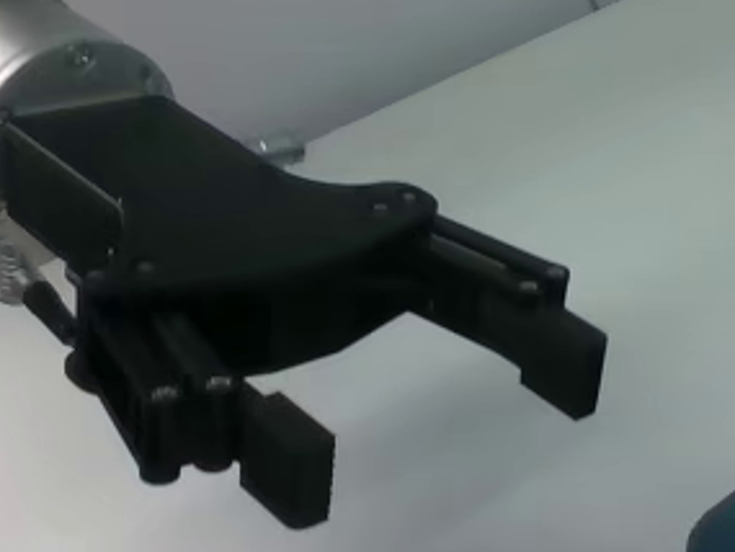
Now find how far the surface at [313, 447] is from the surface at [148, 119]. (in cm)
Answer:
~13.5 cm.
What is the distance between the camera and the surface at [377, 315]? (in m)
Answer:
~0.376 m.
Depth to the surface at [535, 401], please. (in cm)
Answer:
~52.2 cm.
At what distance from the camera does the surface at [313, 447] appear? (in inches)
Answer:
~12.0 in.
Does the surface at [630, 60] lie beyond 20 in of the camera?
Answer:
Yes.
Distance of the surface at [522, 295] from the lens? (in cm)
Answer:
~36.4 cm.
